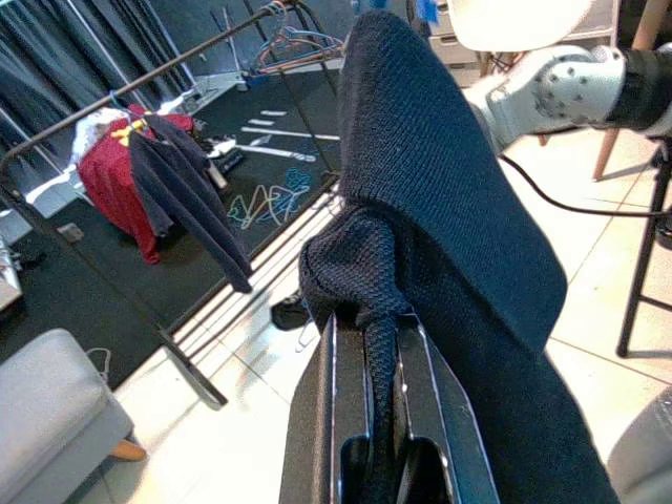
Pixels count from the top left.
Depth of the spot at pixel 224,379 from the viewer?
Approx. 129.2 centimetres.
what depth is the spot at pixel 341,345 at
Approx. 7.8 centimetres.
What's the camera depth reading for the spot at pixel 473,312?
Approx. 10.5 centimetres.
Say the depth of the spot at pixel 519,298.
Approx. 11.3 centimetres.
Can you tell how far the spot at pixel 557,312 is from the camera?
Approx. 13.1 centimetres.
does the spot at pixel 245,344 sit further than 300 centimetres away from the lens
Nope.
